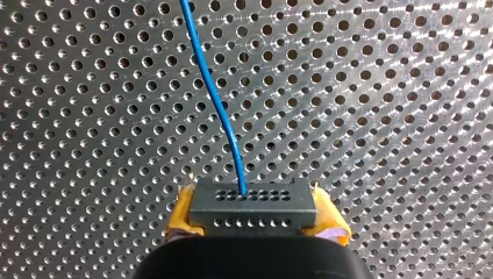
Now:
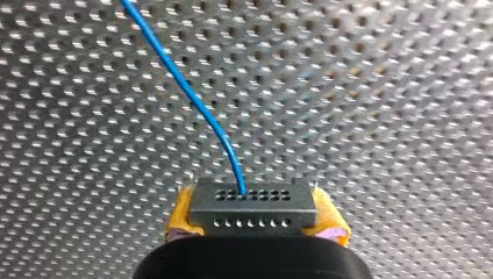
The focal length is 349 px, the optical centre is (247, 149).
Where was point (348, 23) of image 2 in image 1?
[447, 119]
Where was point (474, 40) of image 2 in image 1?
out of view
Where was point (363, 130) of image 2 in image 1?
[452, 211]
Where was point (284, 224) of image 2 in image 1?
moved
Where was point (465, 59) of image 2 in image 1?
out of view
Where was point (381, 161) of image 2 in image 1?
[466, 239]
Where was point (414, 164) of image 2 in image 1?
out of view
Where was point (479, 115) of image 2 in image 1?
out of view
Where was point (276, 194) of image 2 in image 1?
on the gripper
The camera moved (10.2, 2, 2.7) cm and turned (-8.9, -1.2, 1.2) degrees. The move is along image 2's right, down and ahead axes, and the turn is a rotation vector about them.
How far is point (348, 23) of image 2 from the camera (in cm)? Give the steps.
Same point in image 1: (447, 119)
Lens distortion: small
Without the rotation = (447, 119) rotated by (8.9, 1.2, -1.2) degrees = (461, 58)
Disparity in x = 461 − 348 = 113 px
Pixels from centre = 461 − 247 = 214 px
Depth = (focal length × move right − pixels from centre × move ahead) ÷ disparity = (349 × 10.2 − 214 × 2.7) ÷ 113 = (3559.8 − 577.8) ÷ 113 = 2982 ÷ 113 = 26.4 cm
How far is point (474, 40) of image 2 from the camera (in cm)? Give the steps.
Same point in image 1: out of view, so can't triangulate
Depth by eye ≈ 26.9 cm
